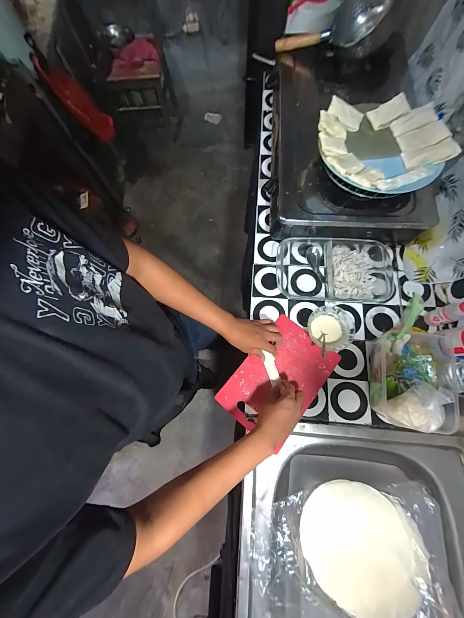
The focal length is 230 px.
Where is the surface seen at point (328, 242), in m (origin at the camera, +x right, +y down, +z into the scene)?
(0.269, -0.185, 0.634)

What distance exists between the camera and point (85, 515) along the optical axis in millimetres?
264

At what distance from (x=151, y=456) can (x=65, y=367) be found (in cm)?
134.5

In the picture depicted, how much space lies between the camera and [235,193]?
1.693m

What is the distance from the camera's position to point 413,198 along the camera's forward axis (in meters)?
0.539

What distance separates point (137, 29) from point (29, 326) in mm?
2351

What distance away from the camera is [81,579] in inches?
9.17

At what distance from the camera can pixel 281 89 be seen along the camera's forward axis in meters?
0.778

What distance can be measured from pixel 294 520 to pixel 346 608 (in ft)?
0.493

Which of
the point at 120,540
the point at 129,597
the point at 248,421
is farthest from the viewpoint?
the point at 129,597

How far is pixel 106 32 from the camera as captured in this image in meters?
1.368

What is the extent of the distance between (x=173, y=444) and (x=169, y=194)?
176.2 cm

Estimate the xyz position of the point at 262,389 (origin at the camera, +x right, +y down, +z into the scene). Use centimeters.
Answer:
(7.3, 19.2, 54.4)

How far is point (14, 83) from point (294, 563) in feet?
5.963

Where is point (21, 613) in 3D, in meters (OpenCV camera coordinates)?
(-0.166, 0.241, 0.180)

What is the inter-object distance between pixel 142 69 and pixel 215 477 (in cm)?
201.7

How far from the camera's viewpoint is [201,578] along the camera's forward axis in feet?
3.701

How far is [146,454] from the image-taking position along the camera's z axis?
1284 millimetres

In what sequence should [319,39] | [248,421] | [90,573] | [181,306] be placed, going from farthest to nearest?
[319,39], [248,421], [181,306], [90,573]

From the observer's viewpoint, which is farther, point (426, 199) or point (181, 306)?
point (426, 199)

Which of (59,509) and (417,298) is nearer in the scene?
(59,509)

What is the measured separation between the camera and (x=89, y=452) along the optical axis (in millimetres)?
252

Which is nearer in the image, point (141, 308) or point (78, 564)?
point (78, 564)
